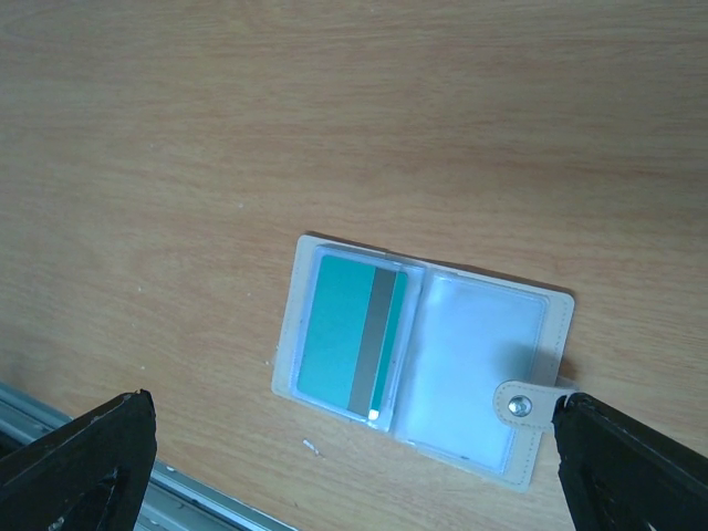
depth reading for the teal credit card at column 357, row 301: 25 cm
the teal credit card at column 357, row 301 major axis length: 9 cm
